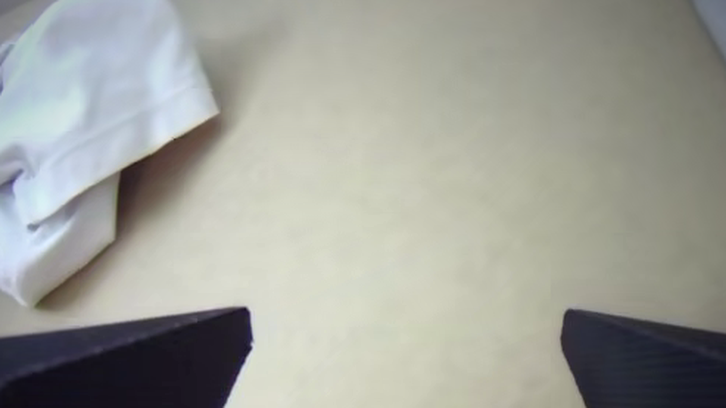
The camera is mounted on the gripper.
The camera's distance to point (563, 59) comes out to 24.7 centimetres.
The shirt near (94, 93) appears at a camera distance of 26.8 centimetres.
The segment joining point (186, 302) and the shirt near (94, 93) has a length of 13.8 centimetres.
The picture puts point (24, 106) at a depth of 26.7 centimetres.
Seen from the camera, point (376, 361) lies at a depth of 19.9 centimetres.
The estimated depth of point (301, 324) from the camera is 21.7 centimetres.
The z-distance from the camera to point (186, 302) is 24.1 centimetres.
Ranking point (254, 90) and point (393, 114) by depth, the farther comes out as point (254, 90).
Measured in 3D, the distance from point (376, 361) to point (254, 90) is 18.7 centimetres.
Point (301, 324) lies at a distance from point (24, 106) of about 22.7 centimetres.
